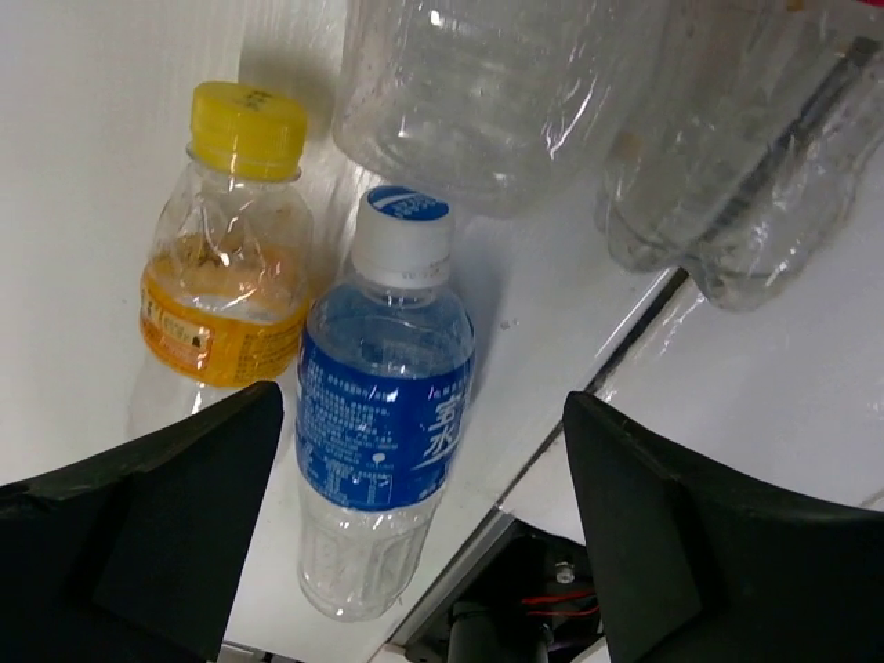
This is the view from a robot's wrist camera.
To start with the rightmost of the two items in the image, which should the arm pick up, the yellow-labelled bottle at <225, 293> or the blue-labelled bottle at <384, 365>?
the blue-labelled bottle
Name the side of the yellow cap at <250, 130> where the blue-labelled bottle at <384, 365> isn't, left or right.
left
Judged from the camera's view, is the sentence 'the yellow cap at <250, 130> is not on the gripper's left' true or false?
false
Measuring distance in pixels from the image's bottom edge, which of the blue-labelled bottle at <384, 365> or the yellow cap at <250, 130> is closer?
the blue-labelled bottle
